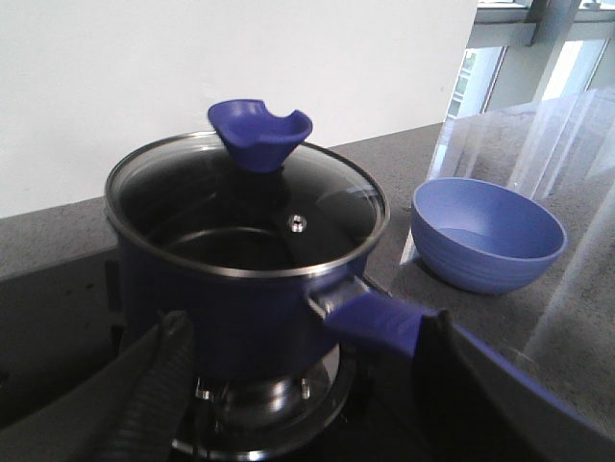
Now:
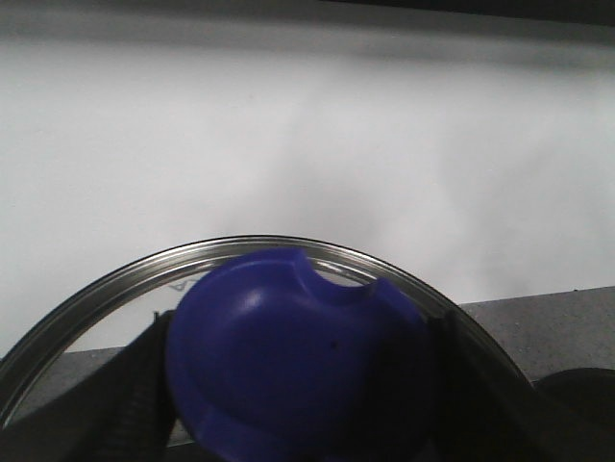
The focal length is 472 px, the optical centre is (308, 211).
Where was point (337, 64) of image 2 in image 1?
out of view
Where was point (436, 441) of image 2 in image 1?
on the gripper
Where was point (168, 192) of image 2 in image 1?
out of view
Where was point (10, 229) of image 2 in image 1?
out of view
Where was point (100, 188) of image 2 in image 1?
out of view
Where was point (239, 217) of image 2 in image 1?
out of view
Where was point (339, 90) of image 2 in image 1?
out of view
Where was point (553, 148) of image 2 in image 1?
[212, 18]
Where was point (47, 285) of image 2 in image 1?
out of view
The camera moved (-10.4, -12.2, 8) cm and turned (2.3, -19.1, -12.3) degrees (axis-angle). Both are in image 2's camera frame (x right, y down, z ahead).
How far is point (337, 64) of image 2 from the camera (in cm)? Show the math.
In image 1: out of view, so can't triangulate
Depth by eye ≈ 31.6 cm
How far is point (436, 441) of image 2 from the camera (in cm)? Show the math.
In image 1: it moves with the camera, so can't triangulate
Depth by eye ≈ 9.7 cm
